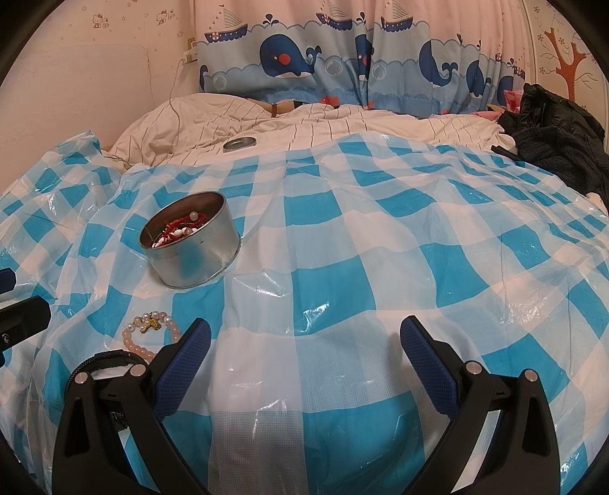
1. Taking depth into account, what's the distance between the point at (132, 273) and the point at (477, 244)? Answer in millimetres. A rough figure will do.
About 353 mm.
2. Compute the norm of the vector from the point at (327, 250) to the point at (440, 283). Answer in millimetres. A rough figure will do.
My estimate is 96 mm.
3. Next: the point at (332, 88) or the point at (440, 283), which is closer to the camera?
The point at (440, 283) is the nearer one.
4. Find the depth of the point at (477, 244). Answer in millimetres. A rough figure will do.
Its depth is about 184 mm.
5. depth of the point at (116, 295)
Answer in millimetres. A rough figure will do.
Estimated at 173 mm.
